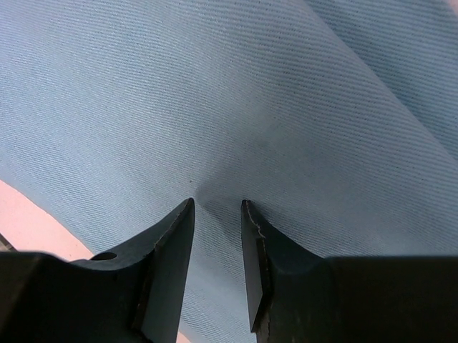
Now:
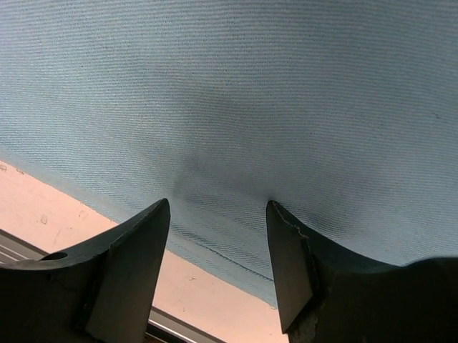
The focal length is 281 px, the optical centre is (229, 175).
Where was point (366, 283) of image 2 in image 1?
on the gripper
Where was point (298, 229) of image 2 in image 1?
on the gripper
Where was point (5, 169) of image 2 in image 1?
hidden
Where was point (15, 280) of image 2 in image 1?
on the gripper
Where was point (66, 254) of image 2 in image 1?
on the gripper
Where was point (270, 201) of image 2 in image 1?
on the gripper
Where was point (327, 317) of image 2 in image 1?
on the gripper
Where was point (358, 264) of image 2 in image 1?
on the gripper
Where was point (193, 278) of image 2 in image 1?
out of view
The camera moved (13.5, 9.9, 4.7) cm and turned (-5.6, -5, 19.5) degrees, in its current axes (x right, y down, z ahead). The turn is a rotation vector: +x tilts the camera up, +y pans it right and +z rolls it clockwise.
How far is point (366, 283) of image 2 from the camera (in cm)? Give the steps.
Match in image 1: it moves with the camera, so can't triangulate
Estimated depth: about 4.4 cm
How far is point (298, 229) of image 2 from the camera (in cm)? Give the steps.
Match in image 1: it moves with the camera, so can't triangulate
Estimated depth: about 10.1 cm
